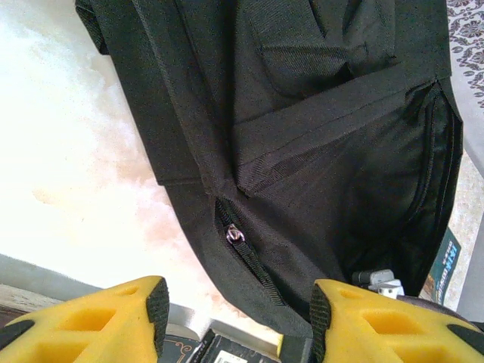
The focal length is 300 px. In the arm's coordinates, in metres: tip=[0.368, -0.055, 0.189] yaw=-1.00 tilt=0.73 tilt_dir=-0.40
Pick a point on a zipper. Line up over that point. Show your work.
Zipper: pixel (224, 213)
Spot straight below the gripper: (107, 215)
Gap right in the image ≈ 0.046 m
Gap up in the image ≈ 0.009 m
Image right, in the arm's axes = (cos(yaw), sin(yaw)) = (cos(-1.00), sin(-1.00)) = (0.540, -0.841)
Image up, in the arm's axes = (-sin(yaw), cos(yaw)) = (0.841, 0.540)
Move = gap right × image right + gap up × image up = 0.046 × (0.540, -0.841) + 0.009 × (0.841, 0.540) = (0.032, -0.034) m
Target = tip + move = (0.368, -0.055) + (0.032, -0.034) = (0.400, -0.089) m
Length of the move = √(0.032² + (-0.034)²) = 0.047 m
Lined up to begin with (within 0.02 m)? 0.047 ≥ 0.02, so no
